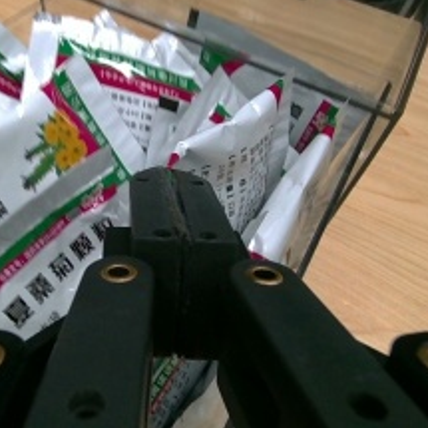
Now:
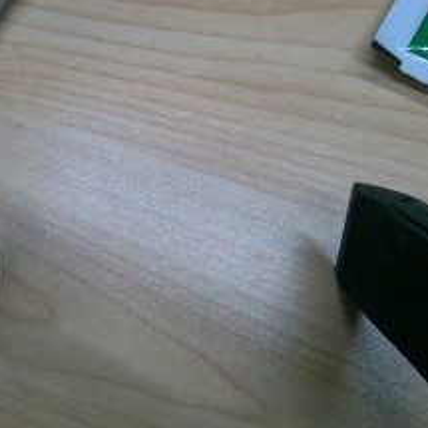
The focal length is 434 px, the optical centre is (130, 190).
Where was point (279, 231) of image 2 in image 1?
out of view
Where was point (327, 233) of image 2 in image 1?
out of view
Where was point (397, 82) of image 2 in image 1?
out of view
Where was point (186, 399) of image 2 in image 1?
out of view
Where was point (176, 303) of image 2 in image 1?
out of view
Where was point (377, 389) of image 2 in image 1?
out of view
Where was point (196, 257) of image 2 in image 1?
out of view
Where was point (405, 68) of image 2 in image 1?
out of view
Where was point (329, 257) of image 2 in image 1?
out of view
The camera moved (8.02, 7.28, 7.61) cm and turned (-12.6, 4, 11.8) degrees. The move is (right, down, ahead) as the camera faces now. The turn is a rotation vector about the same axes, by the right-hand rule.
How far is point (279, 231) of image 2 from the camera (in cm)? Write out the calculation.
Same point in image 1: out of view, so can't triangulate
Estimated depth ≈ 10.6 cm
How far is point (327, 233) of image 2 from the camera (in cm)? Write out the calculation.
Same point in image 1: out of view, so can't triangulate
Estimated depth ≈ 10.6 cm
